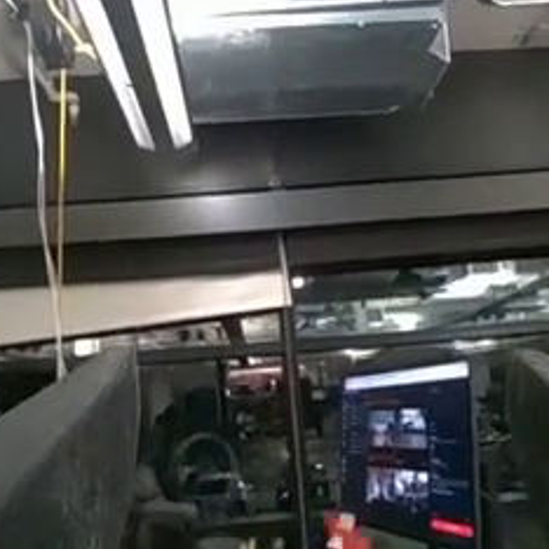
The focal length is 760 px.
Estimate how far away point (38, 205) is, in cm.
364.1
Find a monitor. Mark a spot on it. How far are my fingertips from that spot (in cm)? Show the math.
Where the fingertips would meet: pixel (337, 375), depth ≈ 10.9 cm
Monitor: pixel (407, 493), depth ≈ 139.9 cm
Ahead = object depth − fingertip depth = 139.9 − 10.9 = 129.0 cm
Right of the fingertips ≈ 25.4 cm
Down from the fingertips ≈ 44.0 cm
Straight-line distance = √(ahead² + right² + down²) = √(129.0² + 25.4² + 44.0²) = 138.6 cm
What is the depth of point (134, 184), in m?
3.68
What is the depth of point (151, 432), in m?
3.63
